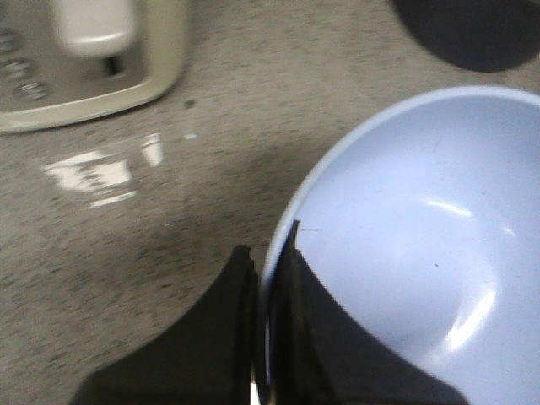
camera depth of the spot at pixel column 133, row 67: 22.3 cm.
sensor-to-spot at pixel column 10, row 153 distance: 25.8 cm.
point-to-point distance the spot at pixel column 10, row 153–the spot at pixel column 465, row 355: 27.1 cm.
